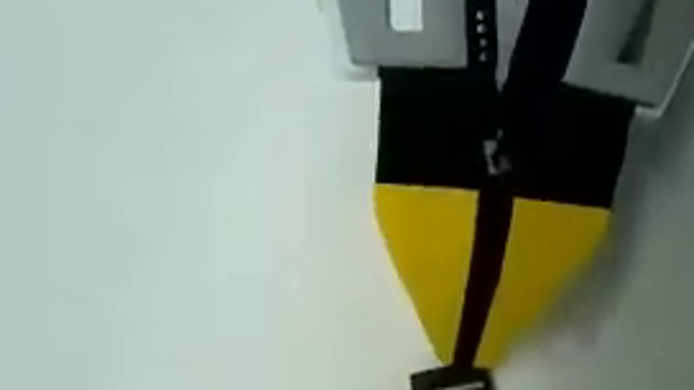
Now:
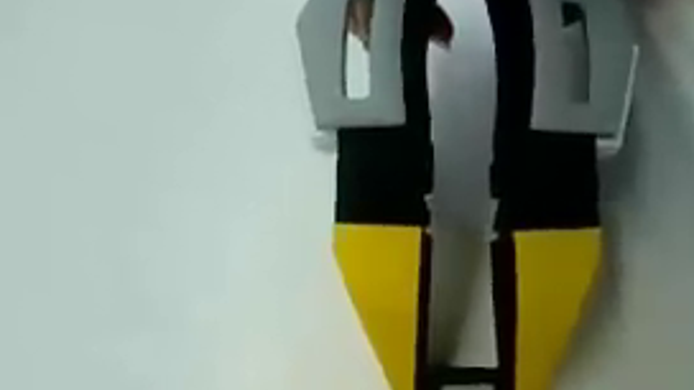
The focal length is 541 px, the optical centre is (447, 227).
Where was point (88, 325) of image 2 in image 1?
[94, 259]
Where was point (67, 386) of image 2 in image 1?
[75, 326]
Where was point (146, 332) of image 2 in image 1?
[154, 273]
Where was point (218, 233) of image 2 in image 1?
[232, 161]
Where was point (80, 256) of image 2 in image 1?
[85, 177]
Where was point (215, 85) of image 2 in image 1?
out of view
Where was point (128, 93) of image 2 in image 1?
out of view
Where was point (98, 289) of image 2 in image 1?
[104, 218]
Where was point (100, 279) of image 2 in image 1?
[106, 206]
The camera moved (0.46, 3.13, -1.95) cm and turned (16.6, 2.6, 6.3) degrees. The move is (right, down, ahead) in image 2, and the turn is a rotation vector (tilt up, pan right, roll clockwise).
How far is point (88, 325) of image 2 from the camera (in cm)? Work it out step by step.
Match in image 1: (94, 259)
Lens distortion: too large to triangulate
Depth ≈ 15.3 cm
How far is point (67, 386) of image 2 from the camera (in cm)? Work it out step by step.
Match in image 1: (75, 326)
Lens distortion: too large to triangulate
Depth ≈ 13.9 cm
